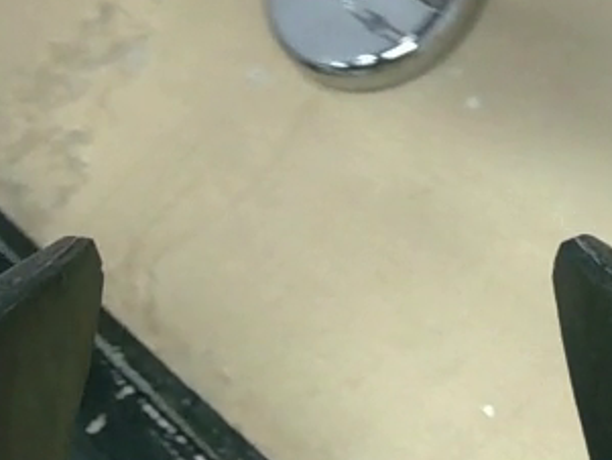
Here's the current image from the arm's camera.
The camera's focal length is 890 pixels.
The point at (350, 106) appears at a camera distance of 52.4 cm.
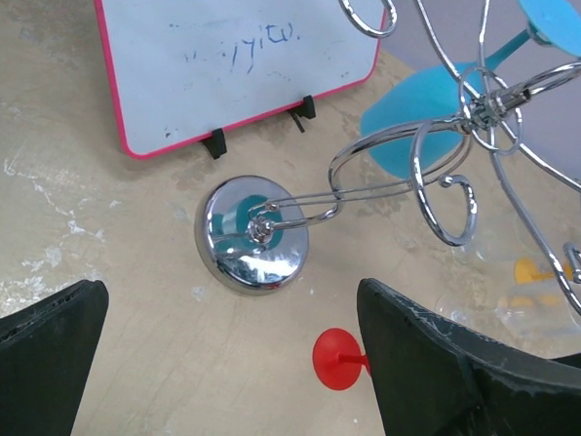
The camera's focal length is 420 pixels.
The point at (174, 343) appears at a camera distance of 43.2 cm.
